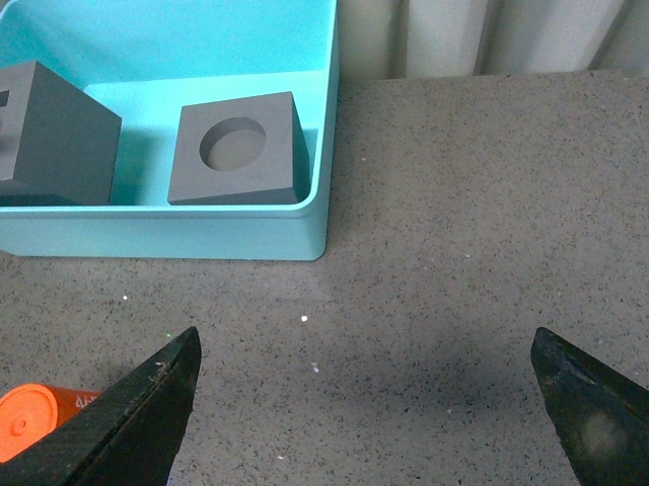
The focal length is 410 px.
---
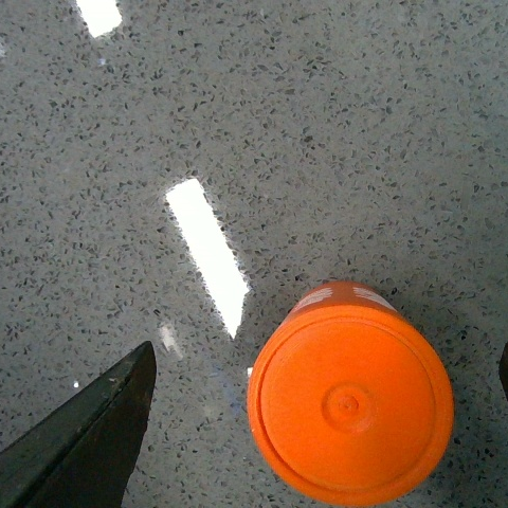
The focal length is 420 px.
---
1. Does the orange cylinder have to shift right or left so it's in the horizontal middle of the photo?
left
